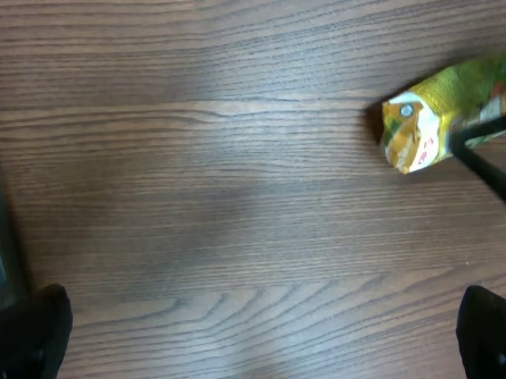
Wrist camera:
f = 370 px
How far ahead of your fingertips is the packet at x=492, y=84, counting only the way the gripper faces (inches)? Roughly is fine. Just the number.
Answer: 8
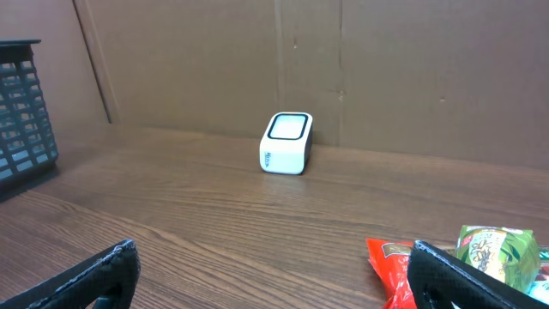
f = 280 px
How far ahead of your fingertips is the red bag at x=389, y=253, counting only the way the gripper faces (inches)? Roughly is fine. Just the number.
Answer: 6
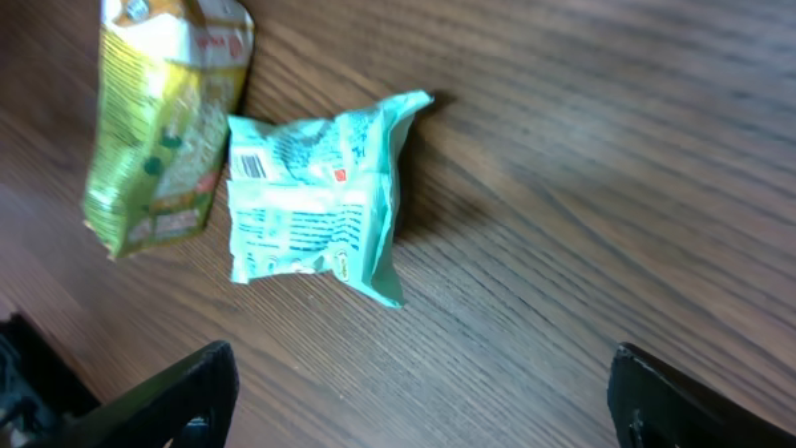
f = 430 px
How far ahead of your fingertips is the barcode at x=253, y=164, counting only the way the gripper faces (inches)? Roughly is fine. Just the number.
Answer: 5
